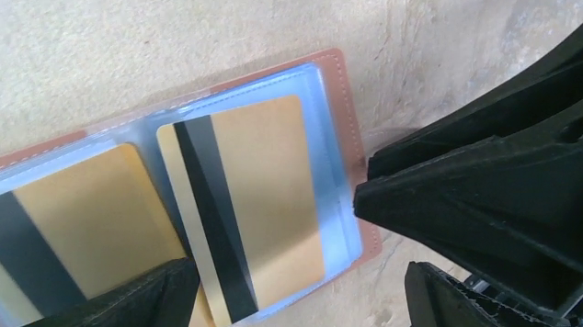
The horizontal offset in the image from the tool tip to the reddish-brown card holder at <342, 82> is 18 millimetres right.
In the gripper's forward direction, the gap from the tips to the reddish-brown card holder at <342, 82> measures 78 millimetres.
